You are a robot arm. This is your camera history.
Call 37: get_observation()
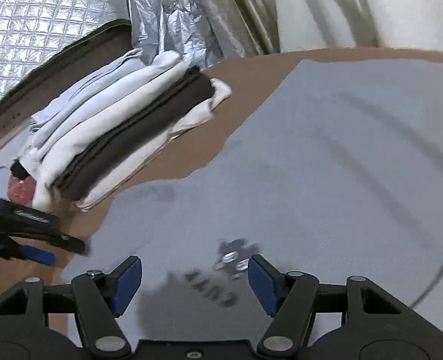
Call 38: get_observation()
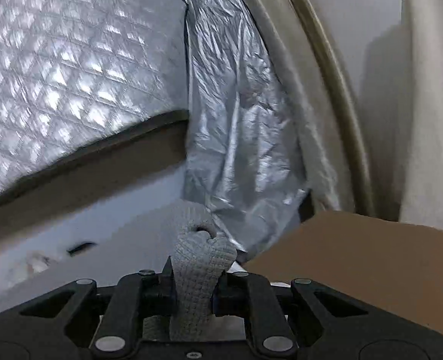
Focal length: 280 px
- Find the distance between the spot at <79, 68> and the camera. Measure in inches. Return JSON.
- {"value_in": 21}
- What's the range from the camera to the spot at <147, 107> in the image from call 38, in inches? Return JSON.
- {"value_in": 22}
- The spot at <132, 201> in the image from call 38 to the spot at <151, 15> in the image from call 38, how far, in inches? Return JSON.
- {"value_in": 20}
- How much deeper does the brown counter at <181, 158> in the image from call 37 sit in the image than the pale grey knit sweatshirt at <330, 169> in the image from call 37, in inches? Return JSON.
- {"value_in": 7}
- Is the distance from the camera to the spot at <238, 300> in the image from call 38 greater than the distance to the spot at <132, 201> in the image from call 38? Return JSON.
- {"value": false}
